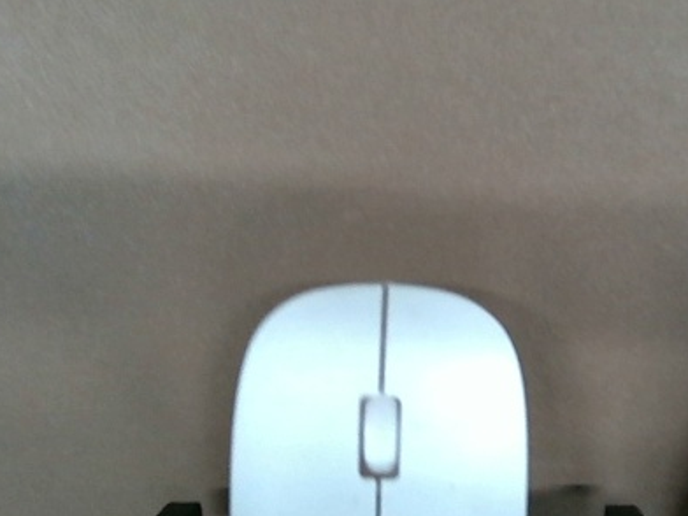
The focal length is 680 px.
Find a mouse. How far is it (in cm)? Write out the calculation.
Location: (379, 462)
Opposite edges: (230, 491), (527, 491)
Span in pixels = 527 − 230 = 297 px
True span ≈ 5.5 cm
Distance from the camera = focal length × true span / span in pixels = 680 × 5.5 / 297 = 12.6 cm
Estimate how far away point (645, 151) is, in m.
0.139
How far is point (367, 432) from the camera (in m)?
0.123
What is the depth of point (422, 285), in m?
0.143
